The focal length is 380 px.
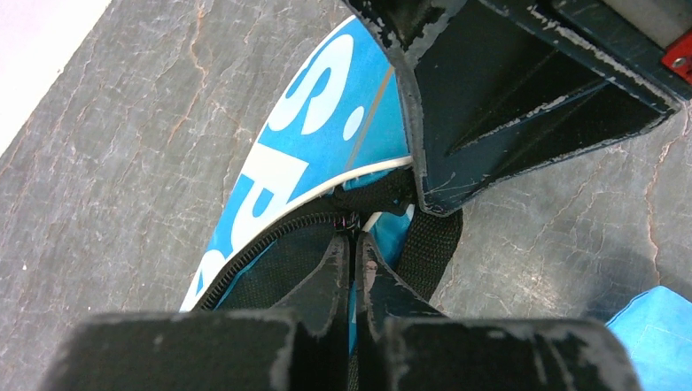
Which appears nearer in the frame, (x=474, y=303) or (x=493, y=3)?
(x=493, y=3)

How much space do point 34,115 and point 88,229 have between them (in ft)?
0.535

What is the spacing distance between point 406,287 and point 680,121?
0.903 feet

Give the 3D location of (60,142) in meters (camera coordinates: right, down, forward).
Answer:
(-0.303, -0.056, 0.414)

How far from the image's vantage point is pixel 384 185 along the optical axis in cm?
13.6

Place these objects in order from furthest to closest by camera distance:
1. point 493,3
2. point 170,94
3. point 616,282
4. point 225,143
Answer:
point 170,94
point 225,143
point 616,282
point 493,3

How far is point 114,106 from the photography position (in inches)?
15.82

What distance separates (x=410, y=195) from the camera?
0.454 feet

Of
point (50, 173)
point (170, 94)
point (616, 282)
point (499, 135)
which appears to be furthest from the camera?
point (50, 173)

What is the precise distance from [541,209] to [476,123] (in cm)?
19.3

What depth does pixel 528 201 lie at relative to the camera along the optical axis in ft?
0.883

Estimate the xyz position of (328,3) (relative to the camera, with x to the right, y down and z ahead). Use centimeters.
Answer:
(-1.6, -17.6, 34.9)

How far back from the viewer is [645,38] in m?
0.067

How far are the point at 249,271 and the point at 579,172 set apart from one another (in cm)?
23.8

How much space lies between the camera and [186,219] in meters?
0.351

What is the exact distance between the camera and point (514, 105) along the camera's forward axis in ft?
0.314

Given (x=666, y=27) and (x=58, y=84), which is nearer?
(x=666, y=27)

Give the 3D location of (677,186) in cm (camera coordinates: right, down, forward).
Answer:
(22.0, -0.6, 24.4)

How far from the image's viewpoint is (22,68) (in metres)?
0.433

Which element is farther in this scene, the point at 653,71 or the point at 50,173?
the point at 50,173

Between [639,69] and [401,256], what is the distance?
9.2cm

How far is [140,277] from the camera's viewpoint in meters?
0.353

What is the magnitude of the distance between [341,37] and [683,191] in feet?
0.815
